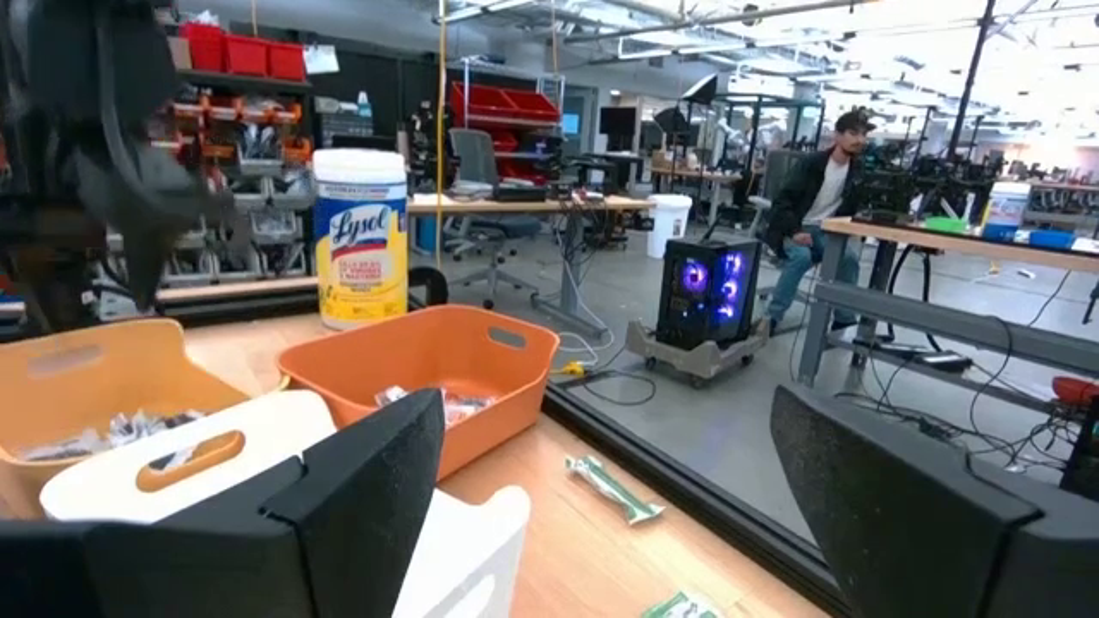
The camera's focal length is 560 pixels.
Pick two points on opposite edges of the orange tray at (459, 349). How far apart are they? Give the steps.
Actual size ≈ 19.6 cm
Edges: (303, 345), (536, 416)
Size in pixels = √((536 - 303)² + (416 - 345)²) = 244 px
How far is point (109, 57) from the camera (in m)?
0.28
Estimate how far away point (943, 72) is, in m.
4.65
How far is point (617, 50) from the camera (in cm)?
510.3
